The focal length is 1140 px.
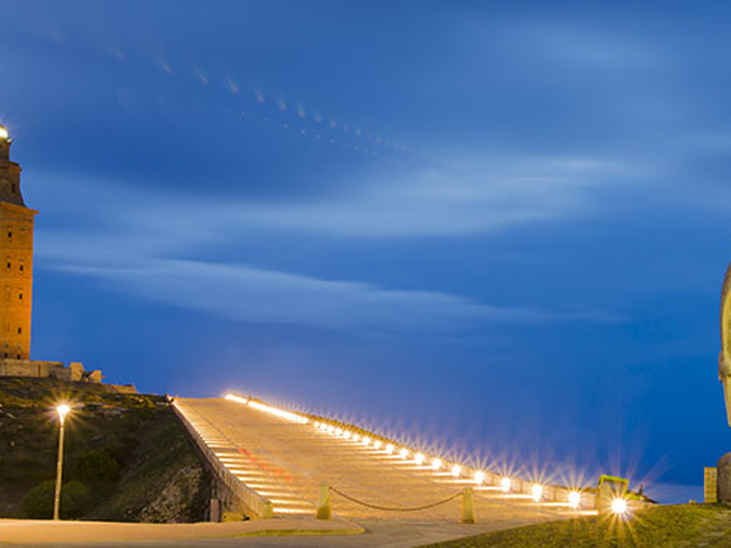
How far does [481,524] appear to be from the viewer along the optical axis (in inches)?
1036

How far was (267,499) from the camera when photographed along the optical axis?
3036cm

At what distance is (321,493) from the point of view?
26435mm

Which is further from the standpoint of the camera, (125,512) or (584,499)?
(125,512)

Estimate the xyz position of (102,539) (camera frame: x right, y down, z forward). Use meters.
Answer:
(-5.05, 5.11, 22.10)

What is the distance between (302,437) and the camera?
182 ft

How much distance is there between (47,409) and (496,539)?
66.8 metres

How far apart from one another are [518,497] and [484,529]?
385 inches

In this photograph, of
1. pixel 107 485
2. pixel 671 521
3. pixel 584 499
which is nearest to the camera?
pixel 671 521

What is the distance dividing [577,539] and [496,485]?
2266 centimetres

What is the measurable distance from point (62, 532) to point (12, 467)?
139 feet

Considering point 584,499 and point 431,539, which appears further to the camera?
point 584,499

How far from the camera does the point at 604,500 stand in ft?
92.7

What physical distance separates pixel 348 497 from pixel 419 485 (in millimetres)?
6033

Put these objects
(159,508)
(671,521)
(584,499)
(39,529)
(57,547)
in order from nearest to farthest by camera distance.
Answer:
(671,521)
(57,547)
(39,529)
(584,499)
(159,508)

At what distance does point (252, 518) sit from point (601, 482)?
29.4 ft

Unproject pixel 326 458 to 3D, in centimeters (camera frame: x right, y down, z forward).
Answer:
(-154, 732, 4544)

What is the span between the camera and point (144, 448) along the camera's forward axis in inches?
2655

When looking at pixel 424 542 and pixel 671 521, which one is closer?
pixel 671 521

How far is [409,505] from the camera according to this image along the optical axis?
103 ft

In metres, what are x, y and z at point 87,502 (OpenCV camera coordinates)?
(-12.98, 10.67, 53.80)

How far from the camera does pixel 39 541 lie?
70.0 feet

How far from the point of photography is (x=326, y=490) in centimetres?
2643
